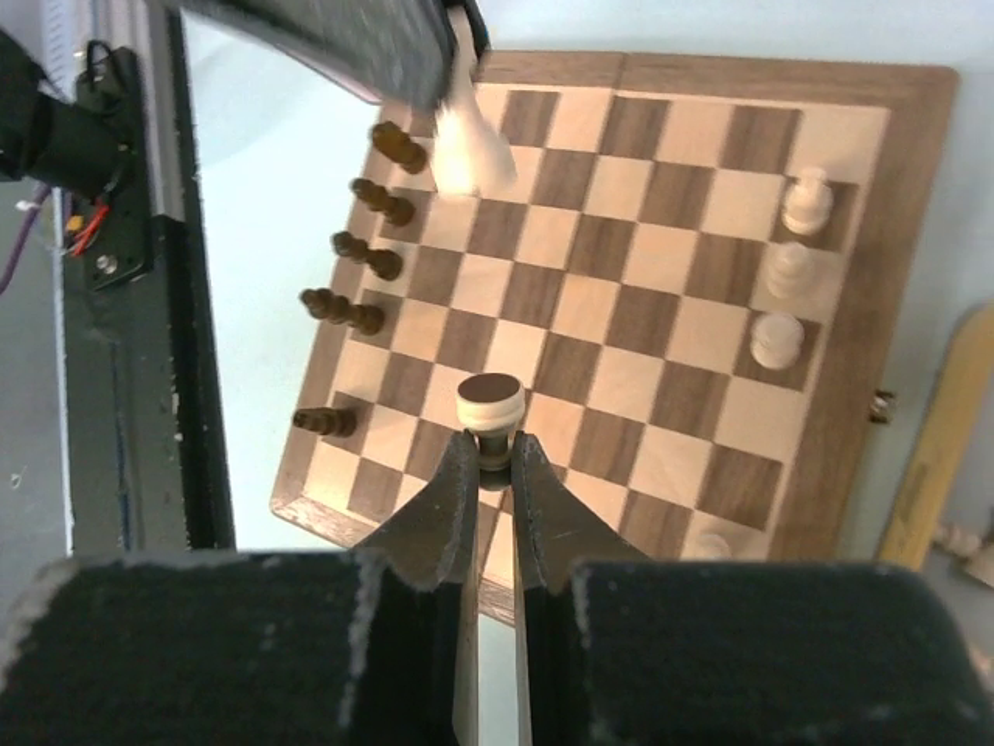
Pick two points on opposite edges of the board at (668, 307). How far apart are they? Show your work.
Actual span ~ 27.3 cm
Endpoints: (346, 294), (894, 317)
Span in the image = sqrt((894 - 346)**2 + (317 - 294)**2) = 548 px
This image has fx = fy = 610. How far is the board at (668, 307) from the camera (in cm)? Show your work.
Depth = focal length * actual span / span in the image = 610 * 27.3 / 548 = 30.4 cm
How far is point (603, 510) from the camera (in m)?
0.280
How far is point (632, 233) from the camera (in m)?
0.289
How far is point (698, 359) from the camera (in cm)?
27.1
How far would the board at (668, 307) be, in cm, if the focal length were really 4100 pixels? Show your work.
Depth = focal length * actual span / span in the image = 4100 * 27.3 / 548 = 204.3 cm
